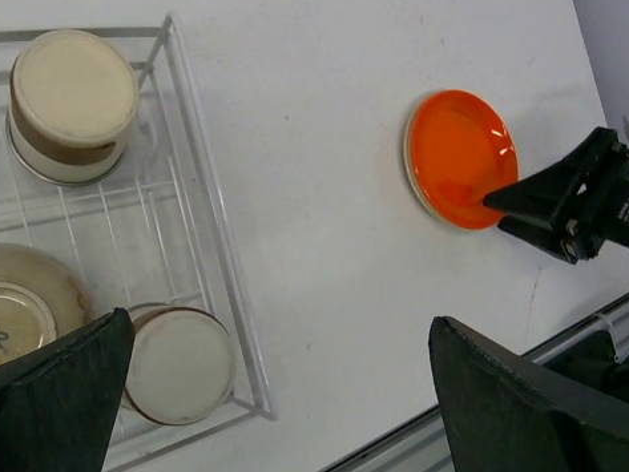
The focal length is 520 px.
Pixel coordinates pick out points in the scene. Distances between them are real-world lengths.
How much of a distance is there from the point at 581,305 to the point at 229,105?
508mm

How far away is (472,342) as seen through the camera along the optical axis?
0.385 feet

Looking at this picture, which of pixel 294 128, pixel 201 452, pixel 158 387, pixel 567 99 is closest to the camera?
pixel 158 387

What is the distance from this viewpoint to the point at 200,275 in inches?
17.16

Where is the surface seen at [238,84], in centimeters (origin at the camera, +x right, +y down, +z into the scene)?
(-6.9, -13.7, 47.7)

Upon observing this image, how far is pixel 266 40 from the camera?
497 millimetres

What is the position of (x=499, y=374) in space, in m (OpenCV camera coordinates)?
(0.035, 0.026, 0.098)

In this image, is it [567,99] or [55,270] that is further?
[567,99]

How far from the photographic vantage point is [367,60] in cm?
55.3

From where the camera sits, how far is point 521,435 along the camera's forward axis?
8.7 centimetres

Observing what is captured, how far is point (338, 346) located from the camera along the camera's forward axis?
19.31 inches

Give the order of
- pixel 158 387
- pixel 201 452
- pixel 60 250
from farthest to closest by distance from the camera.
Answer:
pixel 201 452
pixel 60 250
pixel 158 387

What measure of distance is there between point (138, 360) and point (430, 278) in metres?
0.35

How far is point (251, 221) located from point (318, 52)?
0.618 feet

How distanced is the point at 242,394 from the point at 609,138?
1.301 ft

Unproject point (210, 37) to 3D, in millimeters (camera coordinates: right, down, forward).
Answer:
(-93, -176, 470)

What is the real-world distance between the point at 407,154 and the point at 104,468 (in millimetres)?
399

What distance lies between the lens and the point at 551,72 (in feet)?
2.30

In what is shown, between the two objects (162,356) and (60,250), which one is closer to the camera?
(162,356)

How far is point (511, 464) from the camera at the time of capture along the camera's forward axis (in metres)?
0.09

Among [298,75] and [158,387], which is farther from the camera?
[298,75]

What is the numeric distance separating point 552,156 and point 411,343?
1.086ft

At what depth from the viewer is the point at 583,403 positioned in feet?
0.27
